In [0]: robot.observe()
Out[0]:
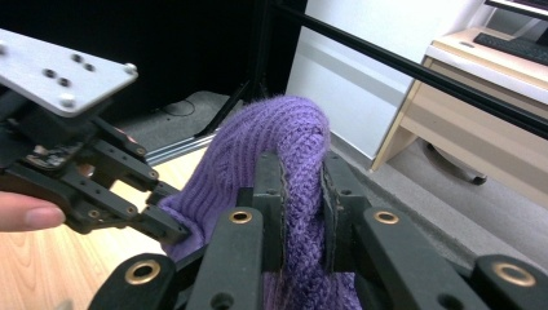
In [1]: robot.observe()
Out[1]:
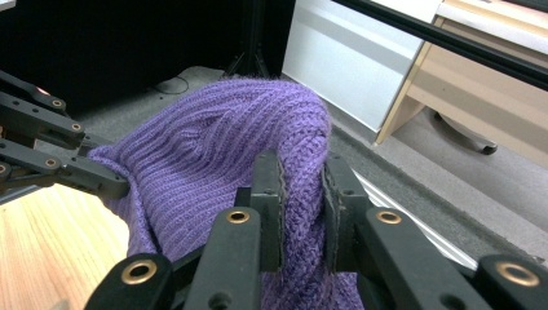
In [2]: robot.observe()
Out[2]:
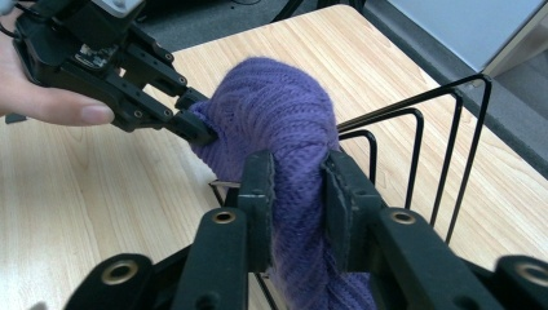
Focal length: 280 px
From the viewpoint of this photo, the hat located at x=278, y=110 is 12.0cm away.
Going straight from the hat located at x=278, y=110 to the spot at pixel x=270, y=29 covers 38.0cm.
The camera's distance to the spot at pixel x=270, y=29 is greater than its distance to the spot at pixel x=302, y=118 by 34.1cm.
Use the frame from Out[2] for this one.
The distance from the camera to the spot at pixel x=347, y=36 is 45.6cm.
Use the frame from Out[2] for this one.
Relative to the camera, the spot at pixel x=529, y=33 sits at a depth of 104.1cm.
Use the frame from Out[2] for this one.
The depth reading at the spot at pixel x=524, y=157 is 107.7cm.
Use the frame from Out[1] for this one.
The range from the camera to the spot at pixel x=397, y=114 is 140.5cm.
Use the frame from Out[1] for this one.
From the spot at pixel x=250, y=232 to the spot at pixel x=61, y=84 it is 150.6cm.
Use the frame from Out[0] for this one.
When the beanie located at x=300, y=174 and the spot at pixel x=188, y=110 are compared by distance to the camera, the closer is the beanie located at x=300, y=174.
